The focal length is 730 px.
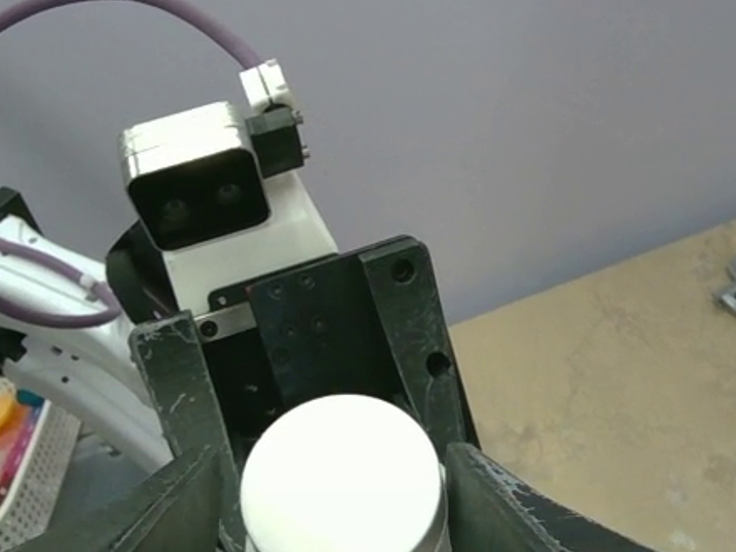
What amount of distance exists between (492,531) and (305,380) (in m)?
0.162

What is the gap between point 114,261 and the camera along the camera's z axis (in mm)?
313

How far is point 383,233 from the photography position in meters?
0.791

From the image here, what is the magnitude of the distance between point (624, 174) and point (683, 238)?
10.6 centimetres

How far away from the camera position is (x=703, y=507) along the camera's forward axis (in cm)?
56.8

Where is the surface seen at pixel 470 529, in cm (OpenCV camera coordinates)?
(1.5, 3.6, 10.6)

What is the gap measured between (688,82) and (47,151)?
63.7cm

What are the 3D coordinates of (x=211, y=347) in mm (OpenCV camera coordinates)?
(-55, 25, 251)

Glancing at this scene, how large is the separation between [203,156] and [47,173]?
576mm

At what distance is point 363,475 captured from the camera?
0.141 m

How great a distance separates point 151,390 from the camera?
22.5 centimetres

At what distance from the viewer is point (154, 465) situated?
541 mm

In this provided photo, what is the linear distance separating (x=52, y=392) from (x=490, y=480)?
0.491 metres

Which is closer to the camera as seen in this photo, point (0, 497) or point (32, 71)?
point (32, 71)

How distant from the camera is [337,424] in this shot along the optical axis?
0.149m

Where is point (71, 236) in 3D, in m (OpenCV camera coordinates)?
(-0.319, -0.042, 0.765)

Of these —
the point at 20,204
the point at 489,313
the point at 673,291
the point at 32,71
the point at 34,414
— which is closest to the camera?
the point at 20,204

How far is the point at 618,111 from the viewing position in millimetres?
730

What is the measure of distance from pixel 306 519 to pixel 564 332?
0.662 m

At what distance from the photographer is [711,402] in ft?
2.079

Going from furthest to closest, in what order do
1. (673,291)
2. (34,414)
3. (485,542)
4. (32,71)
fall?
(34,414) > (673,291) > (32,71) > (485,542)

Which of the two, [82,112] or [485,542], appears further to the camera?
[82,112]
